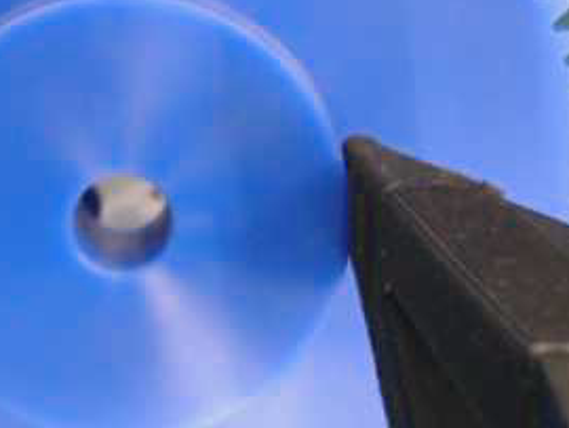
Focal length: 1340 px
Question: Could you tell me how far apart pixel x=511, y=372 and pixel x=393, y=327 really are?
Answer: roughly 4.6 centimeters

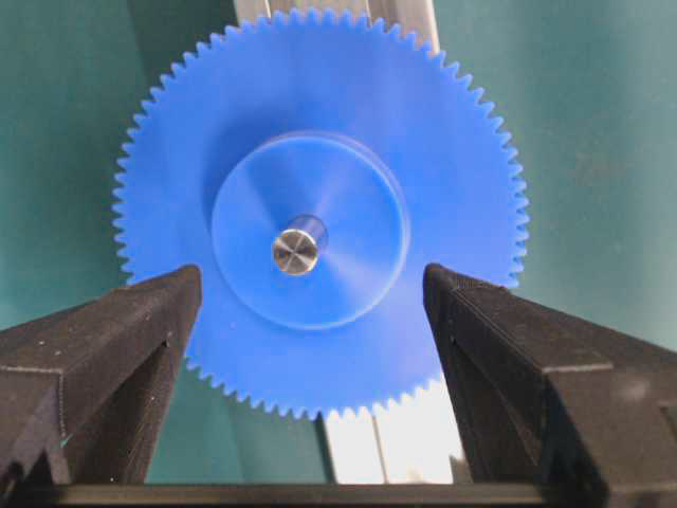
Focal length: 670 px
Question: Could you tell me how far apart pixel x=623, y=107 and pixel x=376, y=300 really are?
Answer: roughly 10.8 centimeters

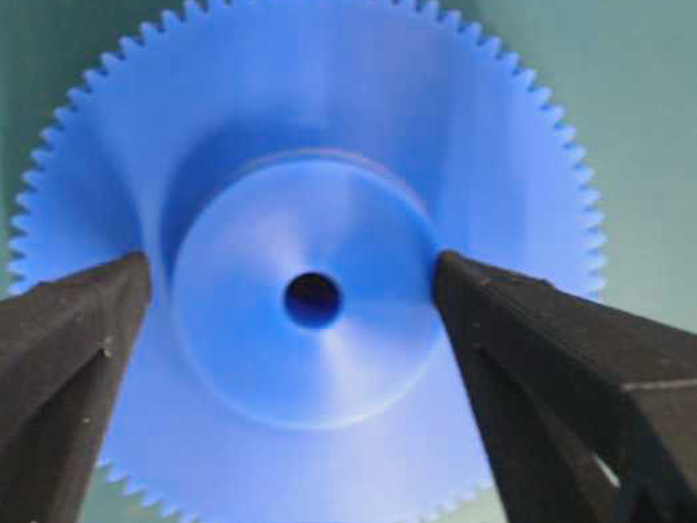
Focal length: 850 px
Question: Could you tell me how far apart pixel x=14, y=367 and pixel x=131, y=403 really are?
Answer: roughly 8.5 centimeters

